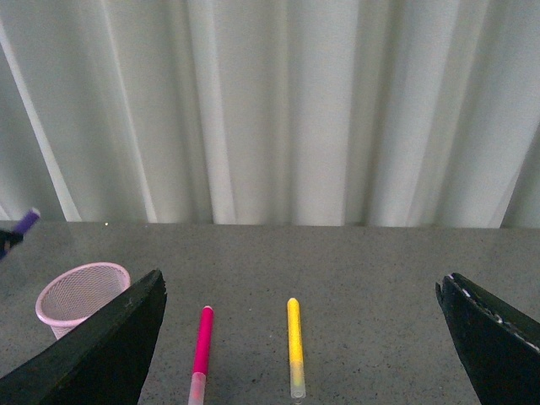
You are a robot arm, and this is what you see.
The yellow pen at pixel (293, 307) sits 36.8 centimetres from the gripper's fingertips.
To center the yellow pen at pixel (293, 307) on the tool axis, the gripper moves 2.2 centimetres to the right and 27.3 centimetres down.
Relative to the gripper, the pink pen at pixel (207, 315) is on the left.
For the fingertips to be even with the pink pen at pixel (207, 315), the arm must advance 23.7 centimetres.
